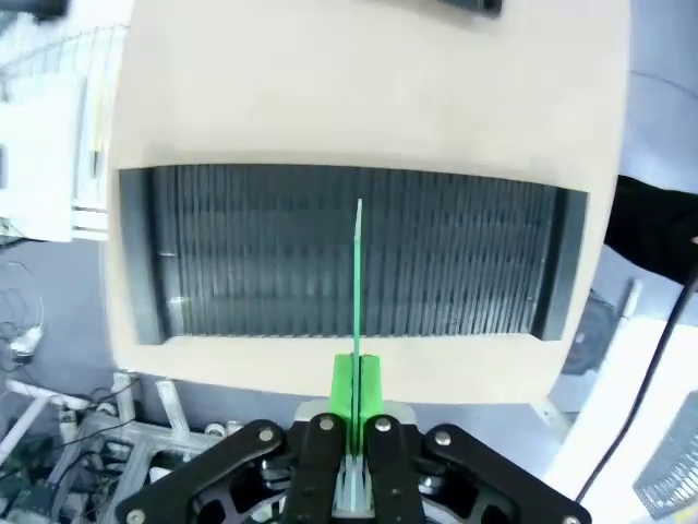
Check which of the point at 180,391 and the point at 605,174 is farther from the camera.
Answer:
the point at 180,391
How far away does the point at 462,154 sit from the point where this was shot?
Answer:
38.7 cm
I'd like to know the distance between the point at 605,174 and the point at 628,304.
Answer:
154.2 cm
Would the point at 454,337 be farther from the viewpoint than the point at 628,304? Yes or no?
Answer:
no
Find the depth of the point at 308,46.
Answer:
33.4 cm
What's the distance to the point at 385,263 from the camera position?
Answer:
39.3 cm
